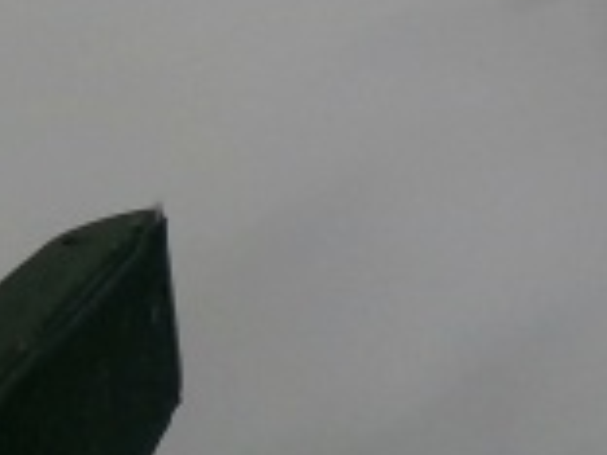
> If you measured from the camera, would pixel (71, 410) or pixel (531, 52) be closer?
Pixel (71, 410).
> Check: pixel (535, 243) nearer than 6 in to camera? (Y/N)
N.
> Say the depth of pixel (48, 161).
Roughly 10 in.
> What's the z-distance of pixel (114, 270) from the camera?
Roughly 3 in.
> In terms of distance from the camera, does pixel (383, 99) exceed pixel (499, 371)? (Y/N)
Y.
